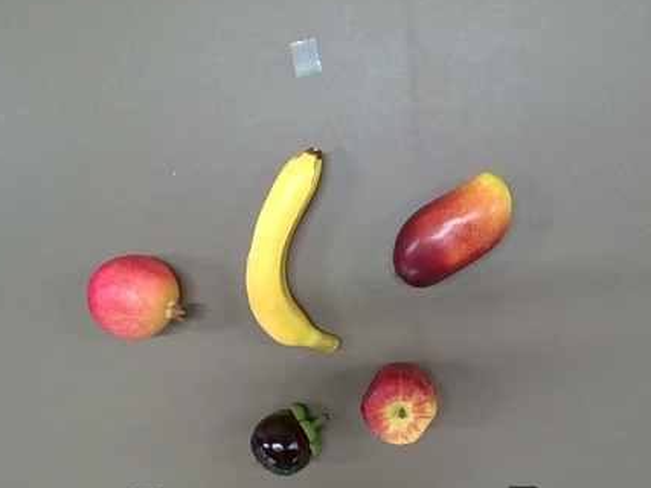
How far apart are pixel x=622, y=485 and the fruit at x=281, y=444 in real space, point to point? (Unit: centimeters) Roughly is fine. 35 centimeters
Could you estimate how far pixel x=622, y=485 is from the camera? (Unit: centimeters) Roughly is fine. Approximately 56 centimeters.
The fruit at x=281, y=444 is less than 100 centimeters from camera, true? Yes
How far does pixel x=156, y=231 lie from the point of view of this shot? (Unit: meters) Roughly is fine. It's roughly 0.59 meters from the lens.
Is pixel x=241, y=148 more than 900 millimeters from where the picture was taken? No
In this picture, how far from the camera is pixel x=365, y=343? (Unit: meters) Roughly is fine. I'd say 0.58 meters.
